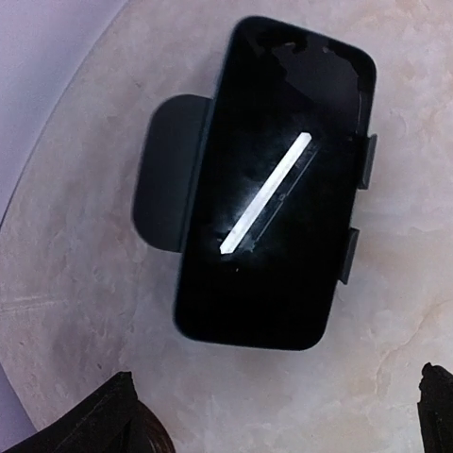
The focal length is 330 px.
**Question:** Quick one: is the glossy black phone under 130 millimetres wide? Yes or no?
**Answer:** yes

